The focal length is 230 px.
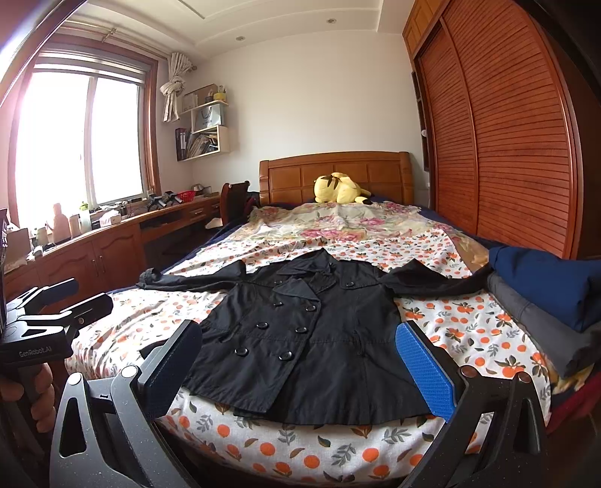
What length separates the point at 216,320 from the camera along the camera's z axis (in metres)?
0.468

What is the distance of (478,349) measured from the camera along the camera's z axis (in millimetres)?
285

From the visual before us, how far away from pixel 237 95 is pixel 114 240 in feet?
6.570

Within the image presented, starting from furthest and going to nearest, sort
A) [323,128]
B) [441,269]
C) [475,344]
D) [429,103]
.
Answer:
[323,128] → [429,103] → [441,269] → [475,344]

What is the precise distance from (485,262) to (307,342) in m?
0.582

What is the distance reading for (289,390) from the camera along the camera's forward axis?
27.4 centimetres

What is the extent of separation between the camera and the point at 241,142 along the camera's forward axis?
7.578ft

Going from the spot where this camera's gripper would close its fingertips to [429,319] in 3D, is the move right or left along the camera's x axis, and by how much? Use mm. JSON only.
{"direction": "right", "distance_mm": 244}

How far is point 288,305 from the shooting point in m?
0.513

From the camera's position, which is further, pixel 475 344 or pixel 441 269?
pixel 441 269

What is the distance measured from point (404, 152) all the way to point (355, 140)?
470 millimetres

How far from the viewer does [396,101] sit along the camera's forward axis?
1817 millimetres

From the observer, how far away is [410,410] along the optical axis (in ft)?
0.695

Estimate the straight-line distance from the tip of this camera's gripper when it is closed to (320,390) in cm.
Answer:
20.4

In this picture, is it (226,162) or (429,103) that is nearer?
(429,103)

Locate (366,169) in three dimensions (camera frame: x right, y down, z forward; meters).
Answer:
(0.591, -0.726, 2.075)

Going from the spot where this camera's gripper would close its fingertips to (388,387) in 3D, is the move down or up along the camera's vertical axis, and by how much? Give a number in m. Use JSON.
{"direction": "down", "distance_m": 0.142}

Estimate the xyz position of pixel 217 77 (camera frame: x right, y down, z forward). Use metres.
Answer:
(-0.961, -1.938, 2.101)

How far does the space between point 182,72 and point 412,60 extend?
2.336 m

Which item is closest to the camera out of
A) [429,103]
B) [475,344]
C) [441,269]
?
[475,344]

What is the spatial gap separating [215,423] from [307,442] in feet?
0.384

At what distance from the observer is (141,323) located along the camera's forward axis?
47.2 cm

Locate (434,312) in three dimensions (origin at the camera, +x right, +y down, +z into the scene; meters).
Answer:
(0.268, 0.130, 0.421)

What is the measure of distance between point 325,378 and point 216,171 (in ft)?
8.508

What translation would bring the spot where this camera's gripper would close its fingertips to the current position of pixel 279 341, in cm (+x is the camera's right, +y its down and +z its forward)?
(-3.9, 12.4, 26.2)

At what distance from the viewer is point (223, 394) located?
268 millimetres

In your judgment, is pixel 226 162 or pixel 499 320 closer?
pixel 499 320
